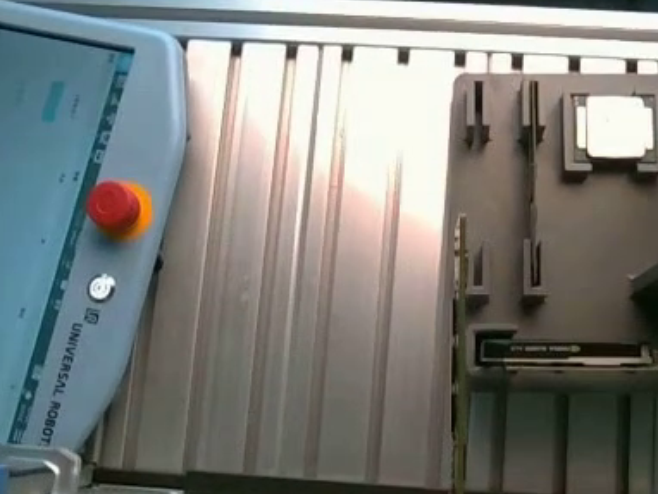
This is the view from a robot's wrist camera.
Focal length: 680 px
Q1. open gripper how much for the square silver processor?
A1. approx. 5.1 cm

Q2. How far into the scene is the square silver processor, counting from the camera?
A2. approx. 44.2 cm

